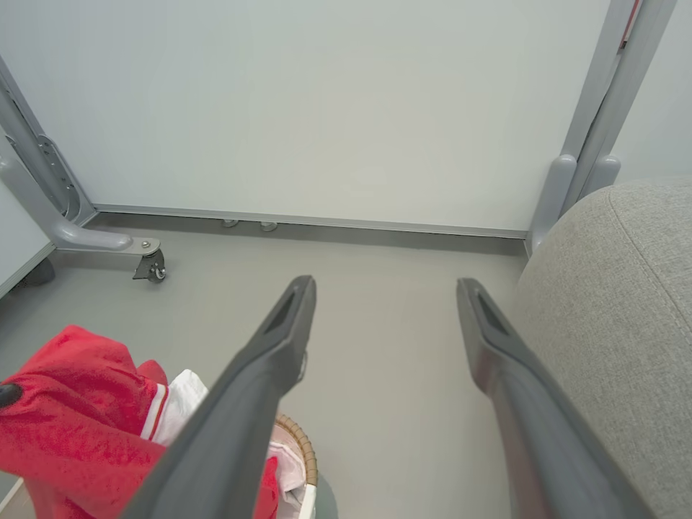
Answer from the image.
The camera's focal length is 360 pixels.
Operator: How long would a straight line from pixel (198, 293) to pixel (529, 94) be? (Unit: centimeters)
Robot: 66.7 cm
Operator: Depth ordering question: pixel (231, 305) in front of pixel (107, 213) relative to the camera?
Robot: Yes
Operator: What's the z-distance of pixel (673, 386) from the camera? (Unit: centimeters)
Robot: 18.7 cm
